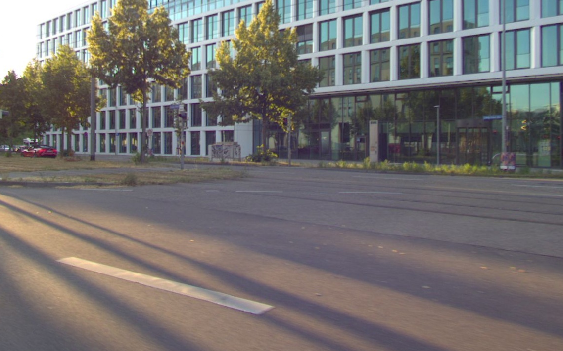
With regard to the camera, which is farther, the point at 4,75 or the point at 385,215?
the point at 4,75

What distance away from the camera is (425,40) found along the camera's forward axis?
1647 inches

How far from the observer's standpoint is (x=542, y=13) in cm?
3681

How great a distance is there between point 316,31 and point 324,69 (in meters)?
12.6

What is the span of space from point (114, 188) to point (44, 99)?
2351 centimetres

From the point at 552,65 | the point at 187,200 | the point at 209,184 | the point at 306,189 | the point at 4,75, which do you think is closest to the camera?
the point at 187,200

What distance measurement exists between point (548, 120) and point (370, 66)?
14.1 meters

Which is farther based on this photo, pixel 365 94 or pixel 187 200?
pixel 365 94

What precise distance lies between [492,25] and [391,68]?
27.3ft

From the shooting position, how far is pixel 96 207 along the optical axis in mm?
10431

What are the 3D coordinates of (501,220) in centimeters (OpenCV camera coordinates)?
(361, 70, 895)

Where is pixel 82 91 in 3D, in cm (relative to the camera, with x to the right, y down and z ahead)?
(-1401, -571, 3291)

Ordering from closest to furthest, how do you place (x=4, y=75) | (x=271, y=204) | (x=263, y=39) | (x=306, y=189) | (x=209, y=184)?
(x=271, y=204) → (x=306, y=189) → (x=209, y=184) → (x=263, y=39) → (x=4, y=75)

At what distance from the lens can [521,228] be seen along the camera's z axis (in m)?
8.18

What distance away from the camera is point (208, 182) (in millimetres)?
16355

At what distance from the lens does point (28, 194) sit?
13.0m

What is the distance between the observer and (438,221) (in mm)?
8759

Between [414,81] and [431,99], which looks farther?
[431,99]

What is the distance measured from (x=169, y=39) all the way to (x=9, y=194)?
17.3 meters

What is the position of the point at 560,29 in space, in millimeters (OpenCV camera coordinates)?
(19093, -9952, 36613)

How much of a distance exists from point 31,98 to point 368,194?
37.5 meters

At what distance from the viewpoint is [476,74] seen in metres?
39.6

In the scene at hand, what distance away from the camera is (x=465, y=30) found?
40039 millimetres
